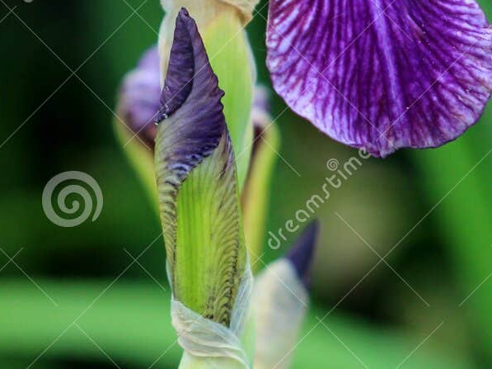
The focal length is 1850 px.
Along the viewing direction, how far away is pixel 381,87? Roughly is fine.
12 inches
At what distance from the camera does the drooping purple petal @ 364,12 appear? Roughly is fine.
12 inches
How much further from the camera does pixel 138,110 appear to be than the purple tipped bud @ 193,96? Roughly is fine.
3 inches
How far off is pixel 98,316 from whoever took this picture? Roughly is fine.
19 inches
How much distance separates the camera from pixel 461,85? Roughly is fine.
12 inches
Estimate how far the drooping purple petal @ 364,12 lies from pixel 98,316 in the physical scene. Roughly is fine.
8 inches
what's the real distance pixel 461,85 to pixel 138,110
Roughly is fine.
4 inches
